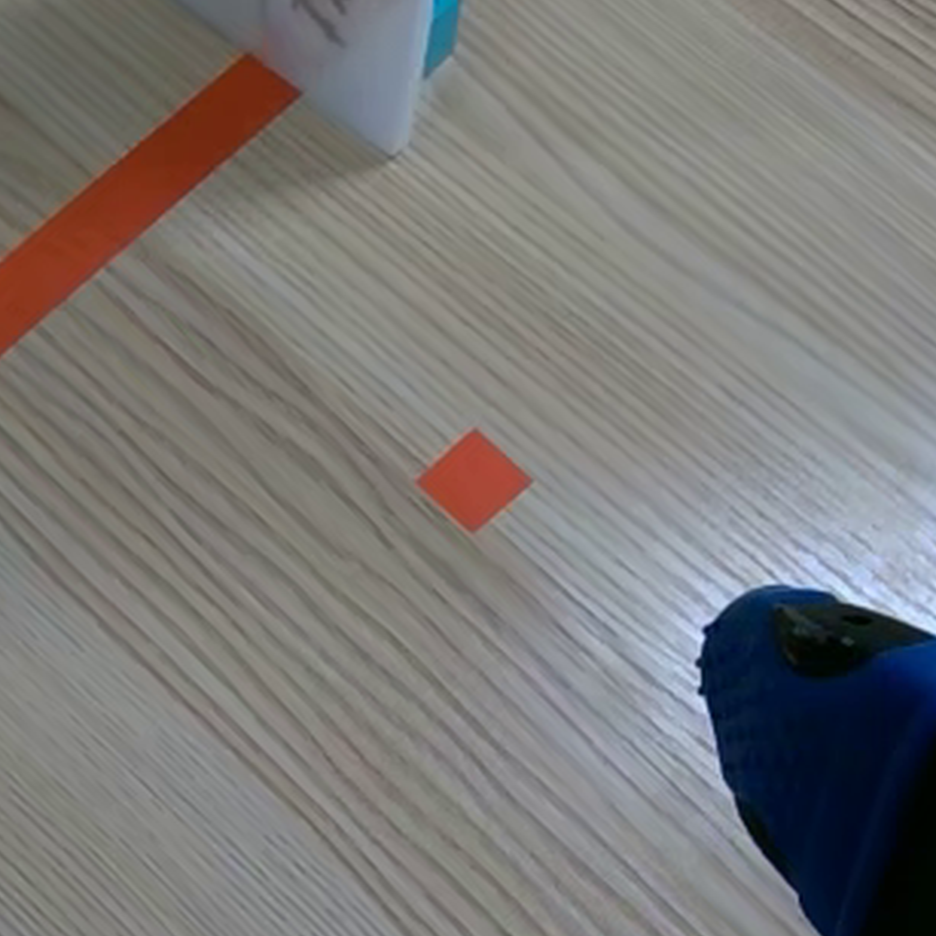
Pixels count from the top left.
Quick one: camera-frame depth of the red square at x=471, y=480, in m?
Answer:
0.283 metres
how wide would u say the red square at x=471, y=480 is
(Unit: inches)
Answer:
0.7 inches
